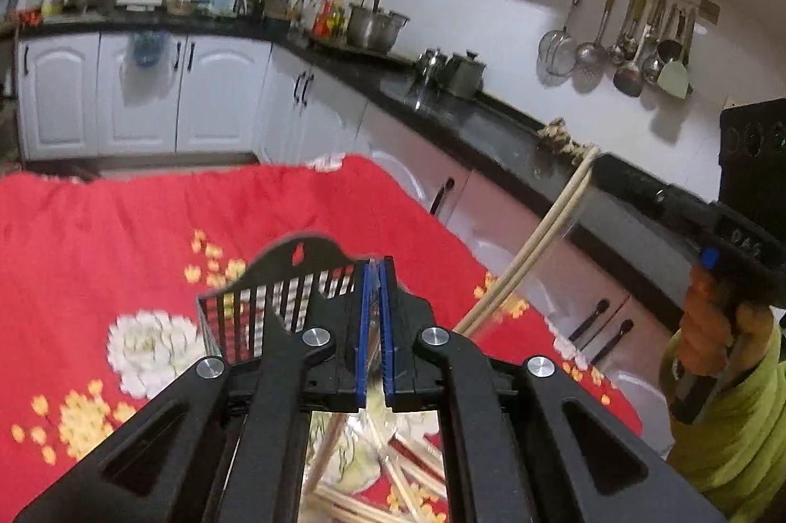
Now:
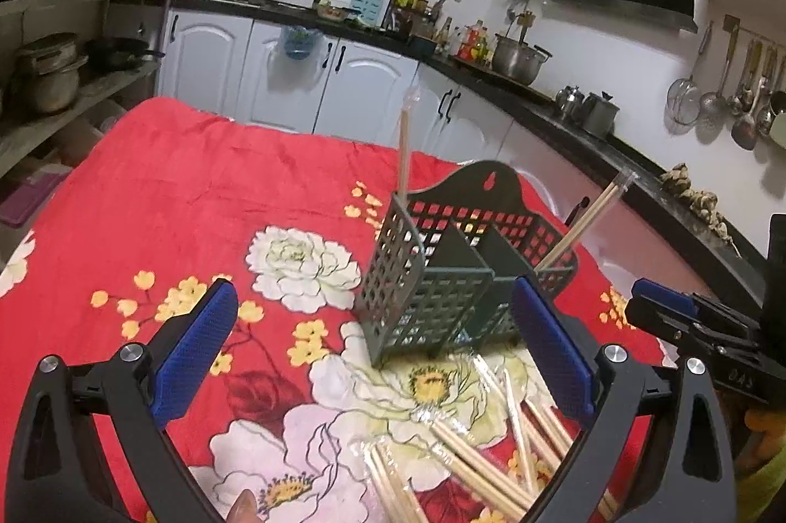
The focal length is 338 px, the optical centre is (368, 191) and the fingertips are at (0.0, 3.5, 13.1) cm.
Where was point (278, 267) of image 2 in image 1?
[136, 361]
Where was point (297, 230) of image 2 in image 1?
[144, 312]
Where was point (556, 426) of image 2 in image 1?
[431, 453]
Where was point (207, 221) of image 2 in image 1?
[69, 323]
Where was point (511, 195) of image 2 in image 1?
[324, 257]
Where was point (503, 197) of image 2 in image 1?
[316, 261]
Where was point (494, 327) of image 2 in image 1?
[340, 379]
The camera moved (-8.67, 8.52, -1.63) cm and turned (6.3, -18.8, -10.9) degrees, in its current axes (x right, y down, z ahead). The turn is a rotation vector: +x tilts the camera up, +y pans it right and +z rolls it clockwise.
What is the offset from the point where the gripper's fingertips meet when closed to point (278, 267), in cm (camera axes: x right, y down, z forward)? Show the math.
In image 1: (136, 361)
Lens distortion: too large to triangulate
Depth ≈ 30.5 cm
Right of the camera ≈ -8.5 cm
Down from the camera ≈ 7.2 cm
From the fingertips = (right, down, depth) - fingertips = (-8.5, 7.2, 30.5) - (0.0, 3.5, 13.1) = (-8.5, 3.7, 17.4) cm
Between the fingers? no
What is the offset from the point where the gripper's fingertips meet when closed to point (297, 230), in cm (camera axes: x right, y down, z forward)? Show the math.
In image 1: (144, 312)
Lens distortion: too large to triangulate
Depth ≈ 36.1 cm
Right of the camera ≈ -7.8 cm
Down from the camera ≈ 4.2 cm
From the fingertips = (right, down, depth) - fingertips = (-7.8, 4.2, 36.1) - (0.0, 3.5, 13.1) = (-7.8, 0.7, 23.0) cm
Between the fingers? no
